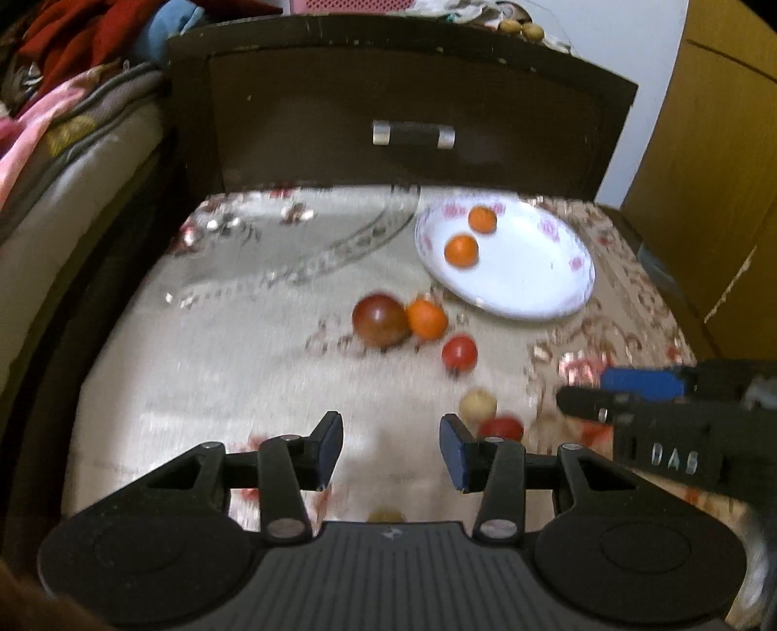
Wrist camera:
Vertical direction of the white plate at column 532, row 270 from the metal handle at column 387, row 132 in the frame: down
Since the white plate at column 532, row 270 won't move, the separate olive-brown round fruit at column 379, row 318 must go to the right in the image to meet it.
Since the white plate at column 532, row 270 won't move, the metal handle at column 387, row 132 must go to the right in the image to meet it.
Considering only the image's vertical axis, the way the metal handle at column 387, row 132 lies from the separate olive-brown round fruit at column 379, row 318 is up.
